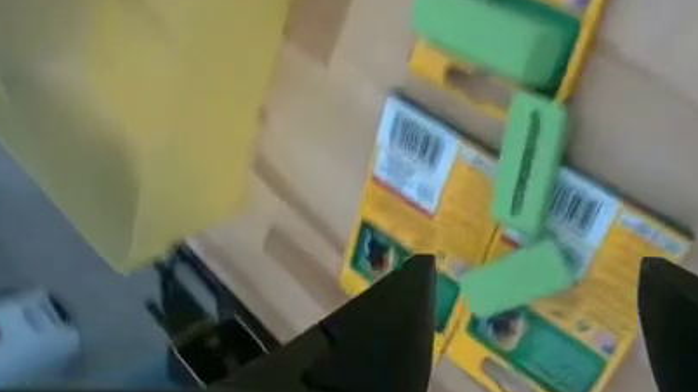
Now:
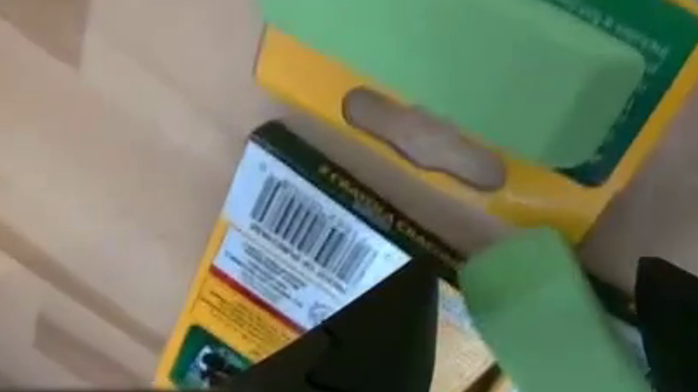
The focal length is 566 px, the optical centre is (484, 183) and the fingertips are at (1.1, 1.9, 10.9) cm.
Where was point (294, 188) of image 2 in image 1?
[408, 115]
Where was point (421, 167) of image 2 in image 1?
[471, 99]
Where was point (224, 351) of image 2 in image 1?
[377, 235]
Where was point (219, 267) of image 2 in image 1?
[376, 175]
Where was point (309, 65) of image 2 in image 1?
[431, 56]
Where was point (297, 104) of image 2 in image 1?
[419, 72]
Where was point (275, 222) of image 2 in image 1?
[400, 137]
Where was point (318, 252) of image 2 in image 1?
[420, 150]
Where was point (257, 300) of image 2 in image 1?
[393, 191]
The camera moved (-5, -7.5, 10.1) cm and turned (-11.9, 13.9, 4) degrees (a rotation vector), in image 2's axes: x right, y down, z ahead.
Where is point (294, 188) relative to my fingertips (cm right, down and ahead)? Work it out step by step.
Same point in image 1: (408, 115)
Lens distortion: small
With the camera's turn undone = (408, 115) rotated by (11.9, -13.9, -4) degrees = (243, -7)
Disparity in y = -7 − 188 = -195 px
Pixels from centre = -7 − 183 = -190 px
Depth = (focal length × move down − pixels from centre × move ahead) / disparity = (566 × (-7.5) − (-190) × 10.1) / (-195) = (-4245 − (-1919)) / (-195) = -2326 / (-195) = 11.9 cm
Right of the camera = (x − centre x) × depth / focal length = (294 − 484) × 11.9 / 566 = -4.0 cm
Down from the camera = (y − centre y) × depth / focal length = (188 − 183) × 11.9 / 566 = 0.1 cm
From the fingertips = (right, down, depth) − fingertips = (-4.0, 0.1, 11.9) − (1.1, 1.9, 10.9) = (-5.1, -1.8, 1.0) cm
Between the fingers? no
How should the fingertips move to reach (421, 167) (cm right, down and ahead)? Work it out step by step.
Same point in image 1: (471, 99)
Lens distortion: small
With the camera's turn undone = (471, 99) rotated by (11.9, -13.9, -4) degrees = (314, -27)
Disparity in y = -27 − 167 = -194 px
Pixels from centre = -27 − 183 = -210 px
Depth = (focal length × move down − pixels from centre × move ahead) / disparity = (566 × (-7.5) − (-210) × 10.1) / (-194) = (-4245 − (-2121)) / (-194) = -2124 / (-194) = 10.9 cm
Right of the camera = (x − centre x) × depth / focal length = (421 − 484) × 10.9 / 566 = -1.2 cm
Down from the camera = (y − centre y) × depth / focal length = (167 − 183) × 10.9 / 566 = -0.3 cm
From the fingertips = (right, down, depth) − fingertips = (-1.2, -0.3, 10.9) − (1.1, 1.9, 10.9) = (-2.3, -2.2, 0.0) cm
Between the fingers? no
